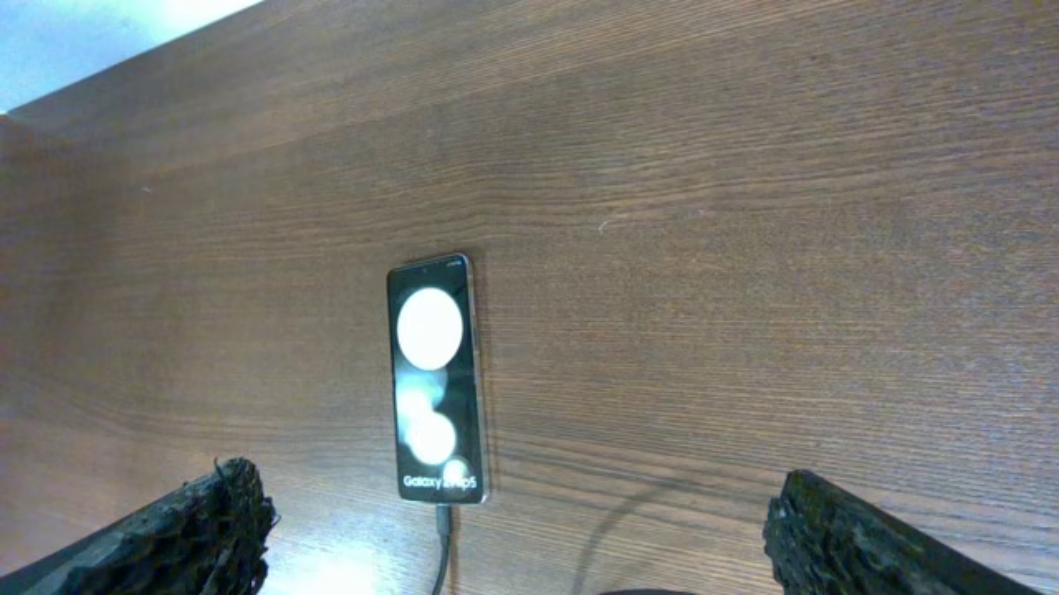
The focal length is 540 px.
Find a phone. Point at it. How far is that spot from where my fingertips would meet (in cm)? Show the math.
Where the fingertips would meet: pixel (523, 493), depth: about 9.5 cm
Phone: pixel (439, 420), depth: about 36.1 cm
Ahead = object depth - fingertip depth = 36.1 - 9.5 = 26.6 cm
Right of the fingertips: about -5.7 cm
Down from the fingertips: about 4.9 cm
Total distance = sqrt(ahead^2 + right^2 + down^2) = sqrt(26.6^2 + (-5.7)^2 + 4.9^2) = 27.6 cm
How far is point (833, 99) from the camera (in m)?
0.275
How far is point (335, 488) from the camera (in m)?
0.407
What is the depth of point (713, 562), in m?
0.280
